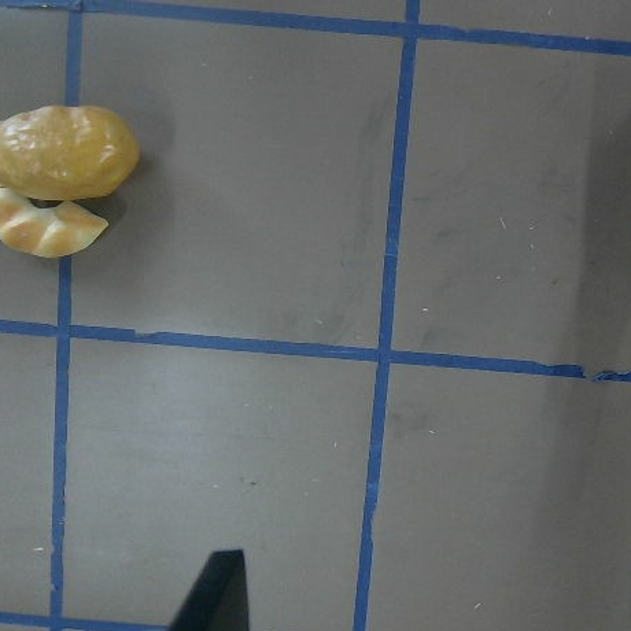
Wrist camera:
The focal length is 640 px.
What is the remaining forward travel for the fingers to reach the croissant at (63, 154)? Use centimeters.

approximately 26.8 cm

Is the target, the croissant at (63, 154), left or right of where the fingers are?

left

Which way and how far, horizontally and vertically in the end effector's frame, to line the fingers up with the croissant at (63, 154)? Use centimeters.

left 22.6 cm; up 14.6 cm

